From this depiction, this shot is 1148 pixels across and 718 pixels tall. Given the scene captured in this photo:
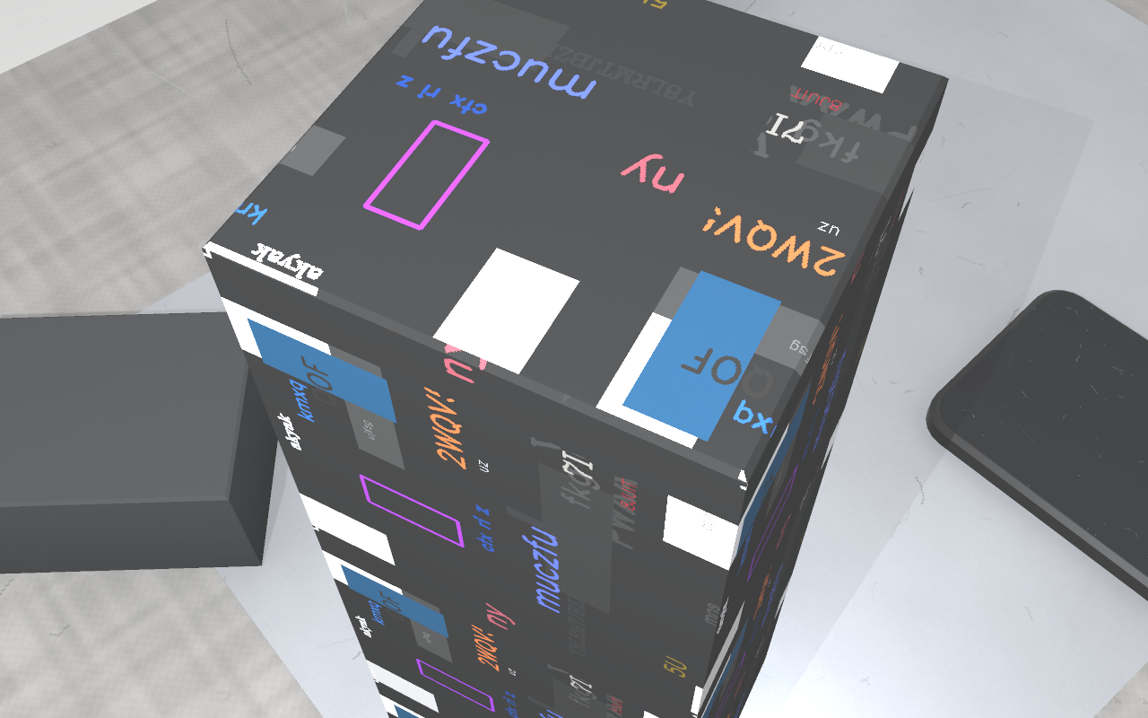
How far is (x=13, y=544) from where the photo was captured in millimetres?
314

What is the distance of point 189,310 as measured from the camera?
14.92 inches

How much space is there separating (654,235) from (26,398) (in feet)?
0.764

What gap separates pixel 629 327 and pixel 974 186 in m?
0.307

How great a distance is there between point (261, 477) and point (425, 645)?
132mm

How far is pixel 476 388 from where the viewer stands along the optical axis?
13.2cm

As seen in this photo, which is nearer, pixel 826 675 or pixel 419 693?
pixel 419 693

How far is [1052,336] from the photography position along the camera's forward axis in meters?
0.360

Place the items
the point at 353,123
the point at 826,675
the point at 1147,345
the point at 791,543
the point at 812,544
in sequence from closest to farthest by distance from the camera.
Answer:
the point at 353,123
the point at 791,543
the point at 826,675
the point at 812,544
the point at 1147,345

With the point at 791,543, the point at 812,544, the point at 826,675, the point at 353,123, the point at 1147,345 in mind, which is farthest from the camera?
the point at 1147,345

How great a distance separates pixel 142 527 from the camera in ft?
1.011

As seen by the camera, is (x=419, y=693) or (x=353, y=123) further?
(x=419, y=693)

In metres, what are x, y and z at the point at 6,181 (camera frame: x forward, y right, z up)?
(0.412, -0.190, 0.059)

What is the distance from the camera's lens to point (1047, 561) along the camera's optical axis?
32.8cm

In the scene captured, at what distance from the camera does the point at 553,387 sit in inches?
4.96

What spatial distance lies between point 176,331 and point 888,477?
7.82 inches

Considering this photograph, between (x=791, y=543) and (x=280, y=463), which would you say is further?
(x=280, y=463)

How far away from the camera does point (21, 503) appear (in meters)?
0.298

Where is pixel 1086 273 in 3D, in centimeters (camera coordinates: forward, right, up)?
(38.4, 16.0, 2.7)

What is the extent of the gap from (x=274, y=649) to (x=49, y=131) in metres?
0.216

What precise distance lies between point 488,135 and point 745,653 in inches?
4.76

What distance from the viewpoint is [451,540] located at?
0.170 metres

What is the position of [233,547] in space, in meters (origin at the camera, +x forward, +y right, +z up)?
(0.319, -0.089, -0.049)
